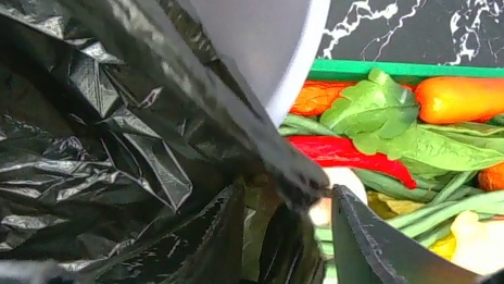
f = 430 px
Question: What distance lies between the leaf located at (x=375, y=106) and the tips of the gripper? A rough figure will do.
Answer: About 27 cm from the leaf located at (x=375, y=106).

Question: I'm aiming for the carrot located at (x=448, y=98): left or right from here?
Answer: For the carrot located at (x=448, y=98), it's right.

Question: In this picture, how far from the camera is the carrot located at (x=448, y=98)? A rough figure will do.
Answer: The camera is 40 cm from the carrot located at (x=448, y=98).

